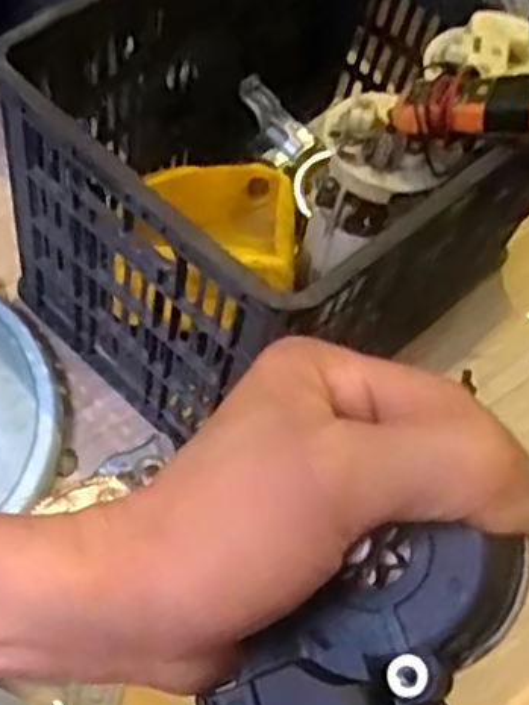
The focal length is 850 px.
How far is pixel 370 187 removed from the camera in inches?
30.80

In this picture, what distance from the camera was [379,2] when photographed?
1025mm

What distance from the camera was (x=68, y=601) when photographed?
0.669 feet

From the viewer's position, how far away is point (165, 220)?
669mm

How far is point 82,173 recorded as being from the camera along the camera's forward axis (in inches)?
27.24

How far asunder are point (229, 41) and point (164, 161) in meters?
0.128

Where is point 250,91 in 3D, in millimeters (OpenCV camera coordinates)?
(-23, -266, 999)

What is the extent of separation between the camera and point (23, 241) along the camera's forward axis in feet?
2.778

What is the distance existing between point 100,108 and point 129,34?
0.212 ft

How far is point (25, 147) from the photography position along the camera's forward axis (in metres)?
0.732

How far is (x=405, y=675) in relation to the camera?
7.78 inches

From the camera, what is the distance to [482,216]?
869 mm

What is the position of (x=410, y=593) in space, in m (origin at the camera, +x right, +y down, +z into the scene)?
(0.035, 0.059, 0.207)

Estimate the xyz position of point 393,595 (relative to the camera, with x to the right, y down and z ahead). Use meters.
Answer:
(0.031, 0.060, 0.209)
